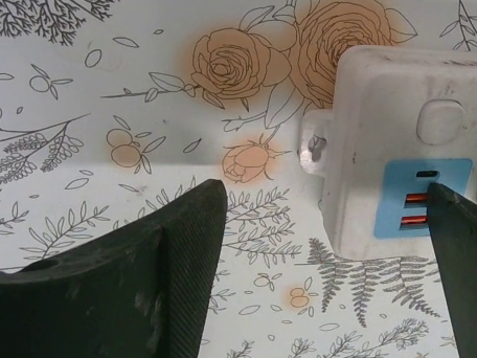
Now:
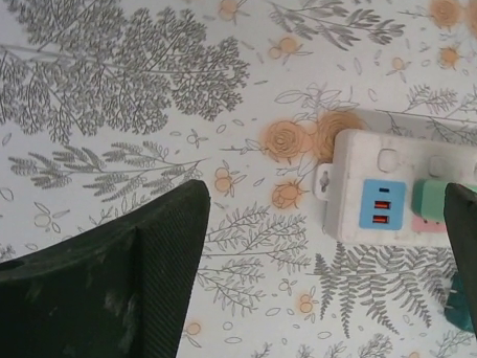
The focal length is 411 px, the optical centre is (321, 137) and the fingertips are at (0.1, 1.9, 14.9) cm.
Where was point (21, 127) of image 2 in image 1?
out of view
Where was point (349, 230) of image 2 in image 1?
[356, 244]
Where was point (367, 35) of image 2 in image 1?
out of view
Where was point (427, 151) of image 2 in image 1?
out of view
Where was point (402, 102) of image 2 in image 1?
out of view
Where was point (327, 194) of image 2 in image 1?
[324, 166]
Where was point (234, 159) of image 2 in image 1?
[136, 112]
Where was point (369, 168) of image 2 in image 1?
[399, 140]
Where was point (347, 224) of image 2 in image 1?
[352, 235]
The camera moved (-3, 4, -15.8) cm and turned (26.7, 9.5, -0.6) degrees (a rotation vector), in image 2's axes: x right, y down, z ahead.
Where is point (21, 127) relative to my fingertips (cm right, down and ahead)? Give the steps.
Same point in image 1: out of view, so can't triangulate
Depth: about 23.9 cm
Right of the camera: about -17.7 cm
Down from the camera: about -0.6 cm
From the fingertips = (right, down, depth) - fingertips = (-17.7, -0.6, 23.9) - (0.1, 1.9, 14.9) = (-17.8, -2.5, 9.0) cm
Would closing now pinch that exact spot? no
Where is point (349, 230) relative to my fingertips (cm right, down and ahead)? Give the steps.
Same point in image 1: (356, 244)
Lens distortion: small
With the camera's turn undone = (356, 244) rotated by (-26.7, -9.5, 0.6) degrees = (284, 498)
Disparity in y = 498 - 230 = 268 px
Pixels from centre = 498 - 137 = 361 px
Depth = (focal length * move down - pixels from centre * move ahead) / disparity = (411 * 4 - 361 * (-15.8)) / 268 = (1644 - (-5703.8)) / 268 = 7347.8 / 268 = 27.4 cm
Right of the camera = (x - centre x) * depth / focal length = (349 - 321) * 27.4 / 411 = 1.9 cm
Down from the camera = (y - centre y) * depth / focal length = (230 - 137) * 27.4 / 411 = 6.2 cm
From the fingertips = (right, down, depth) - fingertips = (1.9, 6.2, 27.4) - (0.1, 1.9, 14.9) = (1.8, 4.3, 12.5) cm
Would closing now pinch that exact spot? no
